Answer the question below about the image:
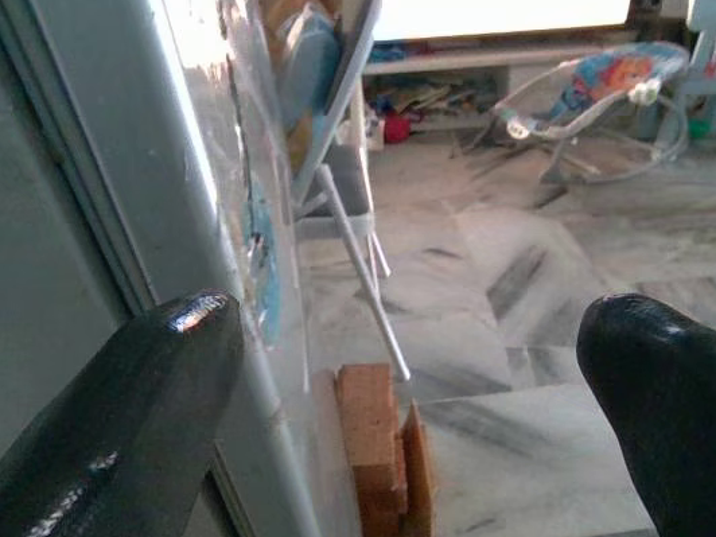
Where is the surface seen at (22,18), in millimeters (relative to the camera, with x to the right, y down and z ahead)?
(-77, -58, 131)

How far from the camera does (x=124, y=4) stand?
13.6cm

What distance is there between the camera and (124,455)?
6.1 cm

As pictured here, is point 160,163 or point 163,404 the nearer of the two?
point 163,404

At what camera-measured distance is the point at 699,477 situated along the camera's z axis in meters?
0.07

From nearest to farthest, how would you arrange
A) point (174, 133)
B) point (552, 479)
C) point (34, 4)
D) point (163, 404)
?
point (163, 404) → point (34, 4) → point (174, 133) → point (552, 479)

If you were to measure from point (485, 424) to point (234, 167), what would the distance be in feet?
2.98

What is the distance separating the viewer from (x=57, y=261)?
16.3cm

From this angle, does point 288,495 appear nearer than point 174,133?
No

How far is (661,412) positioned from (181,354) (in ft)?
0.23

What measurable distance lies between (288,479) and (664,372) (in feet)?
0.64

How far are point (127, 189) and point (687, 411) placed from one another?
14.6 centimetres

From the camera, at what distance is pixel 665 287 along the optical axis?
1311 millimetres

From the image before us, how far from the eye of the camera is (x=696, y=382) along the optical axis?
69 millimetres

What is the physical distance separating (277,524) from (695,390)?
226 millimetres

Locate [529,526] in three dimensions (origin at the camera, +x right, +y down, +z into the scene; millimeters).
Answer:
(274, 414, 847)

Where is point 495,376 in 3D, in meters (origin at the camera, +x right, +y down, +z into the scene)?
(0.284, 0.223, 1.110)

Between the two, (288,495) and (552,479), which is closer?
(288,495)

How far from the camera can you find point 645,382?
0.08 m

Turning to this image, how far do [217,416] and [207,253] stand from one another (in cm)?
8.9

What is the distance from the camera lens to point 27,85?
0.14m

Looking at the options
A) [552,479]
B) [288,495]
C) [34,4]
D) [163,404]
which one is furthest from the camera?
[552,479]

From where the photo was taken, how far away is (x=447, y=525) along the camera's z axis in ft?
2.83
